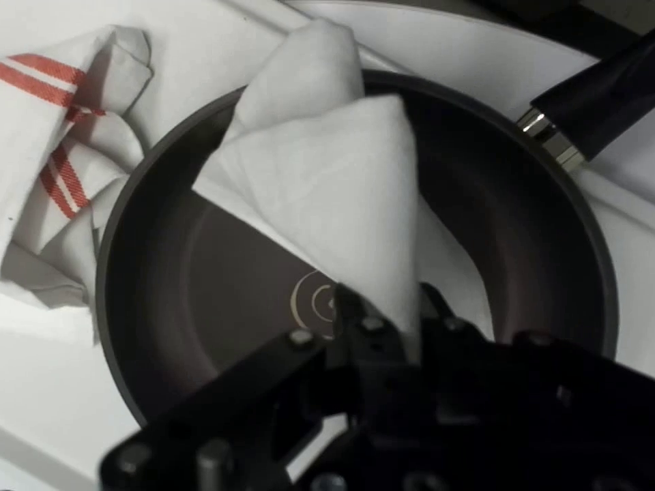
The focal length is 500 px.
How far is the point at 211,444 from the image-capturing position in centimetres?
8.5

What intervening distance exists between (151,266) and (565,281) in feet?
0.881

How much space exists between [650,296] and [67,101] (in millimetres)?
389

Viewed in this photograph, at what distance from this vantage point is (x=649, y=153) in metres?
0.311

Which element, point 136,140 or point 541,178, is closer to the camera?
point 541,178

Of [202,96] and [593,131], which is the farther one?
[202,96]

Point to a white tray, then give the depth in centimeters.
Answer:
(9,382), 41.8 centimeters

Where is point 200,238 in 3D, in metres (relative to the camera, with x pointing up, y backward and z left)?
(0.005, -0.352, 0.091)

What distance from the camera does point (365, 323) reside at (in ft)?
0.432

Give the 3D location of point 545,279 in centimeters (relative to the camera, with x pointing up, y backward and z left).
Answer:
(-2.1, -31.8, -13.3)

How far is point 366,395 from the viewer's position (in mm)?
99

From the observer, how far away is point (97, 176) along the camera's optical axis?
0.308 metres

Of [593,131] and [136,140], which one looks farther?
[136,140]

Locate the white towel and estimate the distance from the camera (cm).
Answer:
[357,185], 15.8 cm

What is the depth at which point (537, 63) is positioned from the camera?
0.304 m

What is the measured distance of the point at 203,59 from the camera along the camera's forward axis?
1.048 feet

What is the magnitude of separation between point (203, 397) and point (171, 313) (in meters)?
0.287

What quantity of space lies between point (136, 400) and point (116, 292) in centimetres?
7.8

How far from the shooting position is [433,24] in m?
0.303
